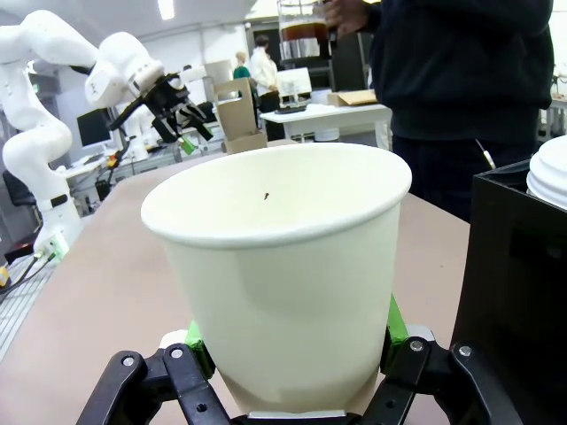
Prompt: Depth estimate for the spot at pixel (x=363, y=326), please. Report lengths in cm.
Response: About 8.7 centimetres

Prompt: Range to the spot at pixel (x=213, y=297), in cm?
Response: About 7.7 centimetres

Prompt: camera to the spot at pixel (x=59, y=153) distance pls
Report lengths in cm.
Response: About 78.8 centimetres

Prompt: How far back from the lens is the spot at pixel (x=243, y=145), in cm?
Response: About 69.7 centimetres

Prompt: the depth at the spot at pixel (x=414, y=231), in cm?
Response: About 37.8 centimetres

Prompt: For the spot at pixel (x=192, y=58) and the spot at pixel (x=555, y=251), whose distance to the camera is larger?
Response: The spot at pixel (x=192, y=58)

